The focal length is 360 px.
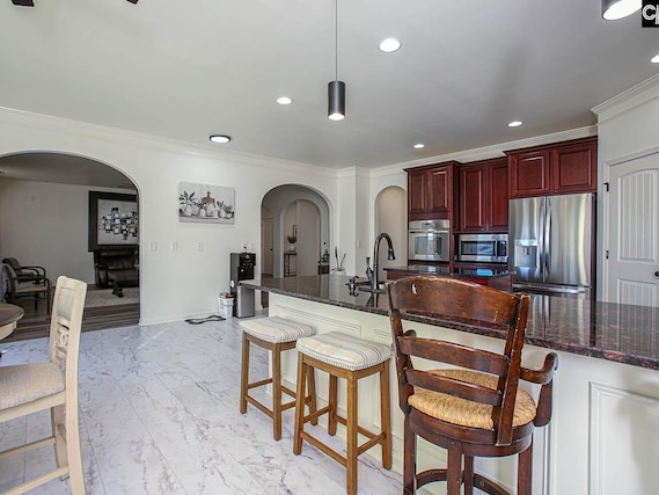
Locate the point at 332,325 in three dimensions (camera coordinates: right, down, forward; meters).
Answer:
(0.02, 0.48, 2.20)

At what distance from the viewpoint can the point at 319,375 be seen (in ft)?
7.64

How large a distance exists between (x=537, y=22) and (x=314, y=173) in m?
4.49

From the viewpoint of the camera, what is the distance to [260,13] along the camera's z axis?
214 centimetres

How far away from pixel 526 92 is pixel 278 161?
3699 millimetres

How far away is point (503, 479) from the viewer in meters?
1.42

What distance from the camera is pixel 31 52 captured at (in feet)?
8.36

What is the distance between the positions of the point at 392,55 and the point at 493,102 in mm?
1480

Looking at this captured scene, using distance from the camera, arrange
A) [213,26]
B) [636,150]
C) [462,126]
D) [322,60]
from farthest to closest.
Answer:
[462,126] > [636,150] > [322,60] > [213,26]

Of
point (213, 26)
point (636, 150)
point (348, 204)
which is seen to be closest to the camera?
point (213, 26)

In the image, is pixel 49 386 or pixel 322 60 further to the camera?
pixel 322 60

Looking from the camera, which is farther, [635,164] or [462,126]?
[462,126]

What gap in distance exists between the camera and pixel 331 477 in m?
1.72

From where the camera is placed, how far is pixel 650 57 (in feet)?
8.85

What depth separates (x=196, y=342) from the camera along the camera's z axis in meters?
3.96

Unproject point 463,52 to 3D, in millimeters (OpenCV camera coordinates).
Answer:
(974, -1413, 2606)

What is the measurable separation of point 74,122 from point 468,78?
4.19 meters

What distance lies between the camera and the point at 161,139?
467 centimetres

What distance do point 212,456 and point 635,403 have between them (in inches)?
72.7

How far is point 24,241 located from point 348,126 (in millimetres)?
7638

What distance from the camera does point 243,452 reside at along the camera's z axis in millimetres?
1912

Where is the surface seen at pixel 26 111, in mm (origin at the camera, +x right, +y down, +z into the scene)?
(-3211, -1433, 3711)

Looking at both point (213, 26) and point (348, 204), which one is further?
point (348, 204)
